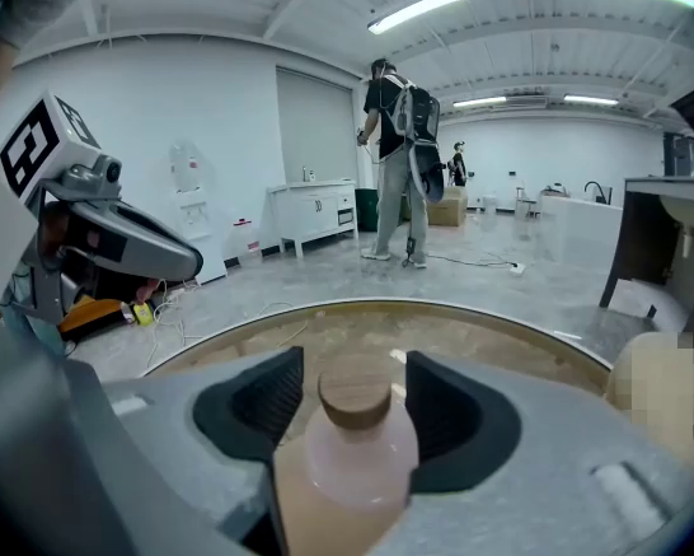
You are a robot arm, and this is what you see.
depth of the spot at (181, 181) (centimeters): 130
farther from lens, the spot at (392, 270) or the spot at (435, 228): spot at (435, 228)
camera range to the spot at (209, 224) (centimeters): 157
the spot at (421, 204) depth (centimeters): 137
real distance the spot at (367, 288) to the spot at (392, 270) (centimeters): 37
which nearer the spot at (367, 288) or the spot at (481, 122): spot at (367, 288)
